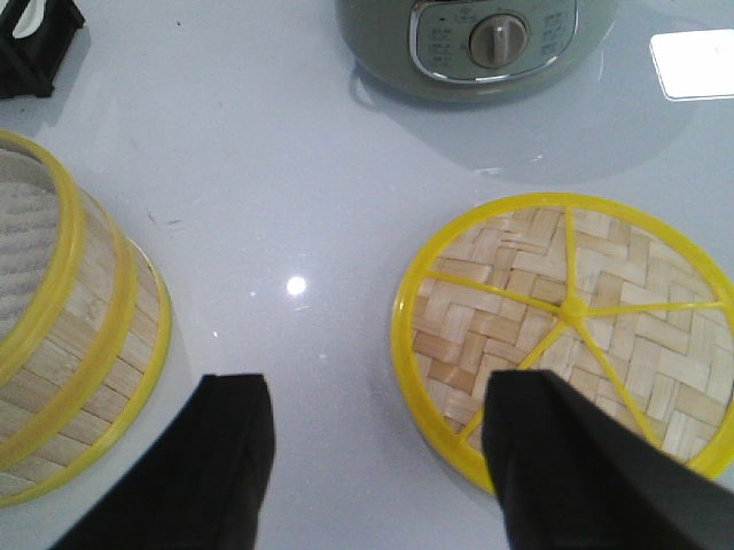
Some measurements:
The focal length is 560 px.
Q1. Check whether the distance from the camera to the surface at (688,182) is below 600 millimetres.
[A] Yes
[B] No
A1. A

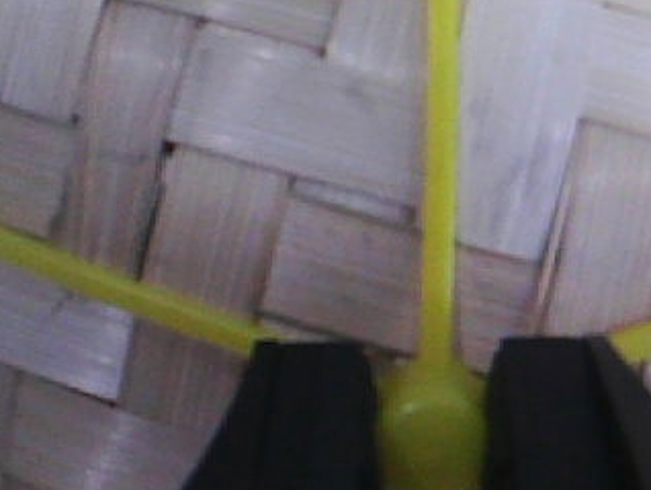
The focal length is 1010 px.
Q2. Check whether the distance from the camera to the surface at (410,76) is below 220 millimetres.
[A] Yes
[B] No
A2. A

